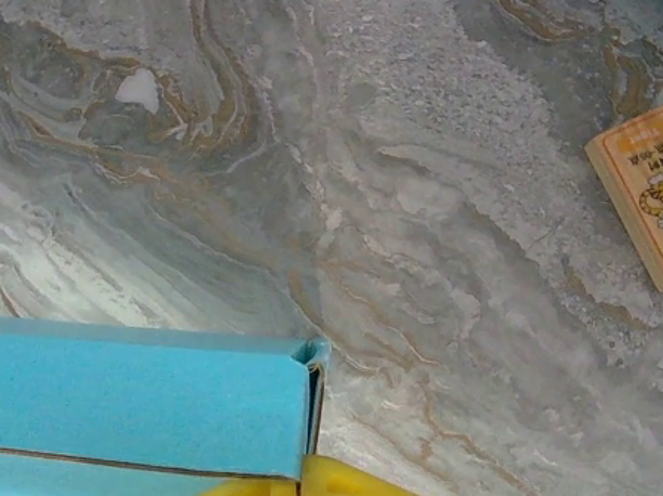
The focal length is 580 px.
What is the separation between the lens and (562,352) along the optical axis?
0.716ft

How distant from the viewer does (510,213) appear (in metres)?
0.226

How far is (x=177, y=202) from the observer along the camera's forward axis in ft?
0.804

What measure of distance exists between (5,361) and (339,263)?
0.491ft

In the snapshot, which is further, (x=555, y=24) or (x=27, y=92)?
(x=27, y=92)

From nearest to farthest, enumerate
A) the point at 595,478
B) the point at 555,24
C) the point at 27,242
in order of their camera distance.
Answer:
the point at 595,478 < the point at 555,24 < the point at 27,242

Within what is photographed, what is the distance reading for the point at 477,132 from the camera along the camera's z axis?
23.1 centimetres

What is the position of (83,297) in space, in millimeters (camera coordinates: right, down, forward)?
(-108, 22, 246)

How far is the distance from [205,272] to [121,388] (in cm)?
14.7

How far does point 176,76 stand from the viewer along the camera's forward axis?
0.252 metres

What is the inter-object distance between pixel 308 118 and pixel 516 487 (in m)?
0.164

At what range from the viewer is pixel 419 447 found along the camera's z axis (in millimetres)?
221

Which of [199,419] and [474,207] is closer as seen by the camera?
[199,419]

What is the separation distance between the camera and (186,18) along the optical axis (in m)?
0.254

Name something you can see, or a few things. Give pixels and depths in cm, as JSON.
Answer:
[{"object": "box", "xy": [67, 404], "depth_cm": 9.4}]

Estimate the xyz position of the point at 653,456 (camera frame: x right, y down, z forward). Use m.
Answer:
(0.114, 0.074, 0.210)

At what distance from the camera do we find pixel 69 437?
0.093m

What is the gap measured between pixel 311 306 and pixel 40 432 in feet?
0.477
